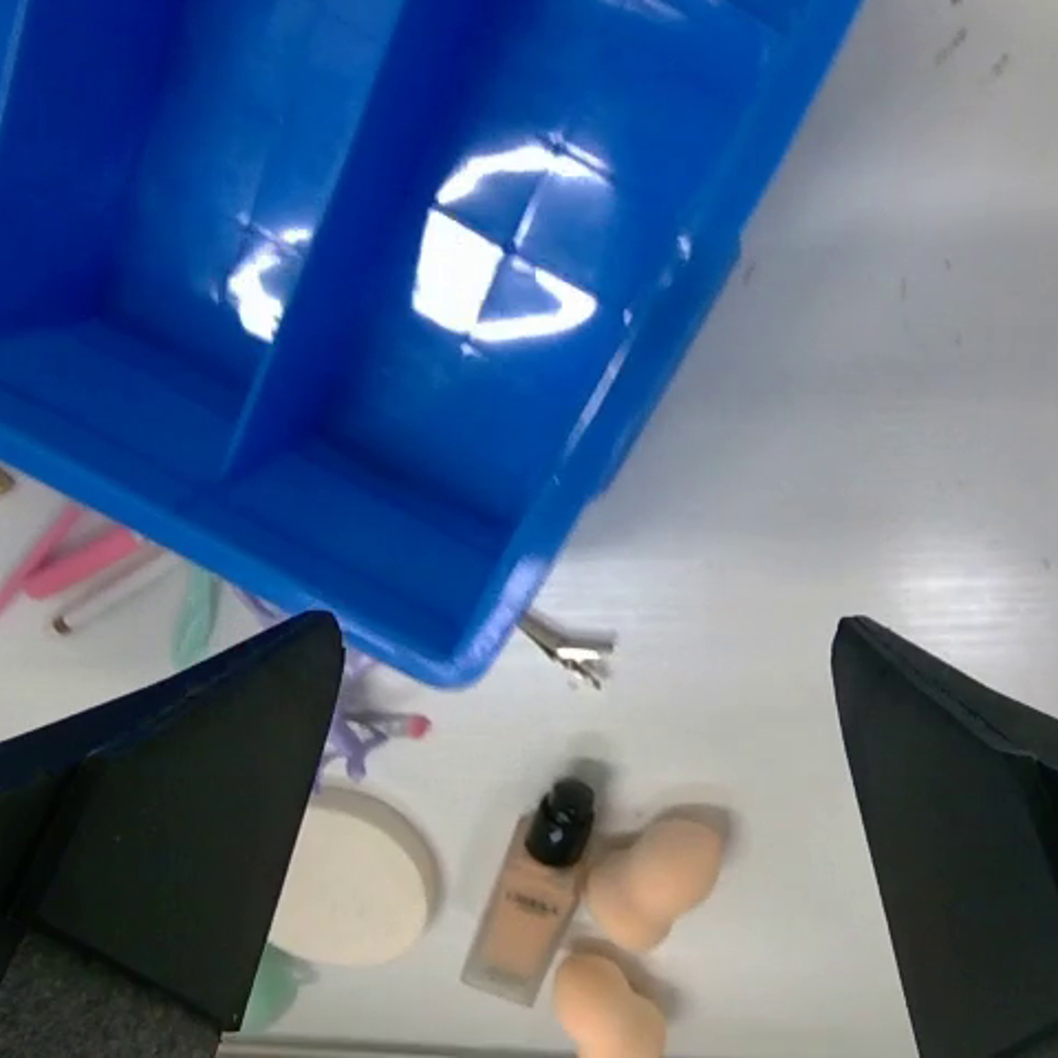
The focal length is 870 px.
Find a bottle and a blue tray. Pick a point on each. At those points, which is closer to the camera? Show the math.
Bottle: pixel (532, 909), depth ≈ 32.6 cm
Blue tray: pixel (329, 287), depth ≈ 24.1 cm
Depths: 24.1 < 32.6
Closer: blue tray
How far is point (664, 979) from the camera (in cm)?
37.3
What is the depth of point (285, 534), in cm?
23.8
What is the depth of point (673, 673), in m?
0.318
